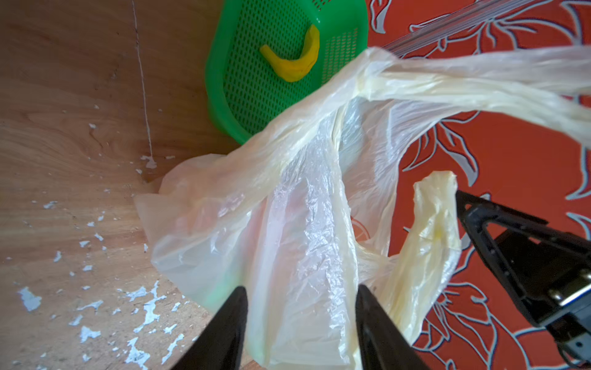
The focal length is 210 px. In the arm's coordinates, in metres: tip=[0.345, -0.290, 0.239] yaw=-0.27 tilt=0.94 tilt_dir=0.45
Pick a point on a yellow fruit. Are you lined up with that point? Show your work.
Yellow fruit: at (290, 70)
Going straight down, the gripper lands at: (164, 237)
Offset right in the image ≈ 0.162 m
Offset up in the image ≈ 0.245 m
Image right, in the arm's axes = (cos(yaw), sin(yaw)) = (cos(-0.27), sin(-0.27)) = (0.964, -0.267)
Image up, in the arm's axes = (-sin(yaw), cos(yaw)) = (0.267, 0.964)
Move = offset right * image right + offset up * image up = 0.162 * (0.964, -0.267) + 0.245 * (0.267, 0.964) = (0.222, 0.193) m
New position = tip + move = (0.345, -0.290) + (0.222, 0.193) = (0.567, -0.097) m
Distance to move = sqrt(0.222^2 + 0.193^2) = 0.294 m
Lined up (within 0.02 m)? 0.294 >= 0.02, so no
